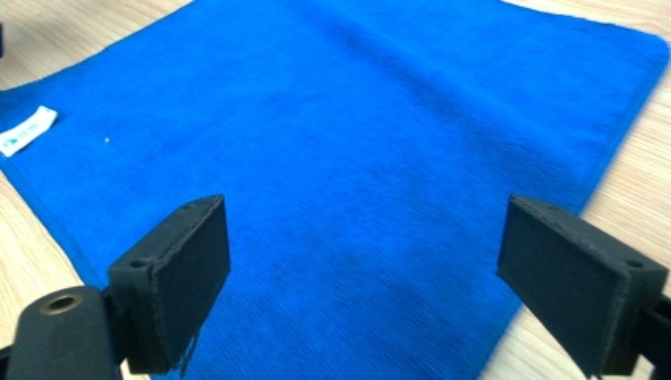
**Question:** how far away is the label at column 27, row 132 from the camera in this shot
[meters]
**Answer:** 0.203

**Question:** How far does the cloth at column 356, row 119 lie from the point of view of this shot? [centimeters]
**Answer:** 18.5

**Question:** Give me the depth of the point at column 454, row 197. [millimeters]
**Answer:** 155

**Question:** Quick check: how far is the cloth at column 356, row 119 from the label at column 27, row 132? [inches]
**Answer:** 7.7

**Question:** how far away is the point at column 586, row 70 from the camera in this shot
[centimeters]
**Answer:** 19.0

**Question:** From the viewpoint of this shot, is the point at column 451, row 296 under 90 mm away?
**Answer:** no

